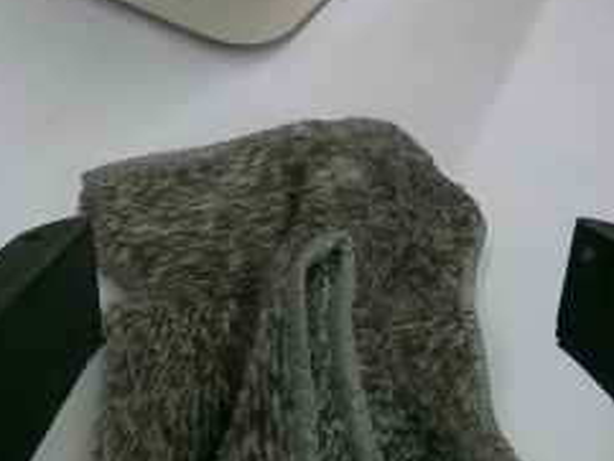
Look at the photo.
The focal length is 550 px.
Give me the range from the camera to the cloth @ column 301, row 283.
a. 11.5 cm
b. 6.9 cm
a
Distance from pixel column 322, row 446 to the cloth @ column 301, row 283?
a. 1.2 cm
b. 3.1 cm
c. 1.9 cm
b
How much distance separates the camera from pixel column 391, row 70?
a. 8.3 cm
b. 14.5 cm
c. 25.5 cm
c
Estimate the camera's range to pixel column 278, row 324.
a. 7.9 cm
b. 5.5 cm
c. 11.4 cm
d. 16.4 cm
c
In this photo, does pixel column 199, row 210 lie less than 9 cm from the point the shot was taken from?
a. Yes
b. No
b
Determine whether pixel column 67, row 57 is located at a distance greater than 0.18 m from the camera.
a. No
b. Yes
b
